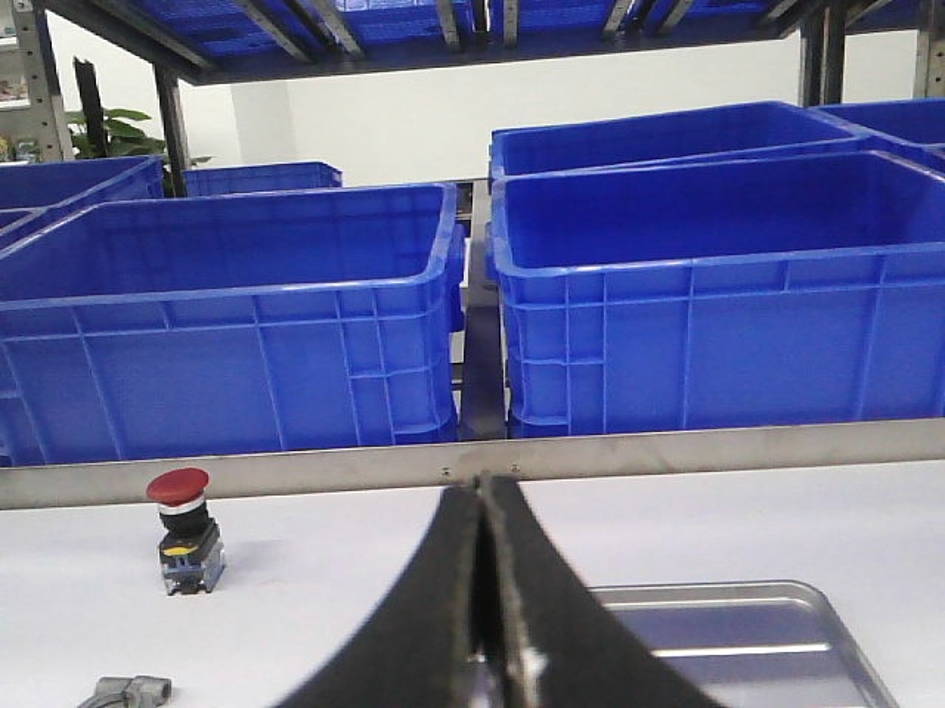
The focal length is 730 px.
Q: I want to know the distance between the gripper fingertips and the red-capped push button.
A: 0.407 m
